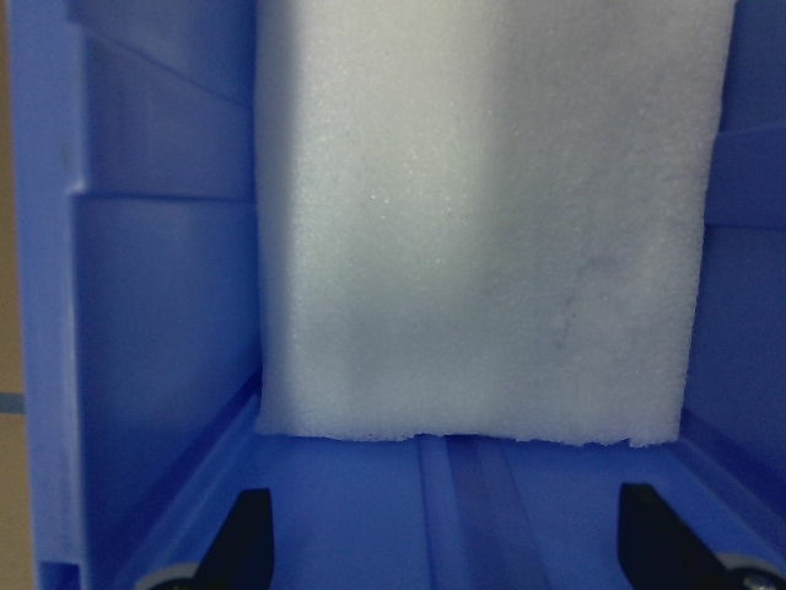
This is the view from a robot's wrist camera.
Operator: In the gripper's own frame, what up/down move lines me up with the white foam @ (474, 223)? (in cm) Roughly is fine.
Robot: up 8cm
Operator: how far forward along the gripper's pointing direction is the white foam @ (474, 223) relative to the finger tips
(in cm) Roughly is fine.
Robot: 6cm
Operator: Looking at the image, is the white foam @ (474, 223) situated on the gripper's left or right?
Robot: right
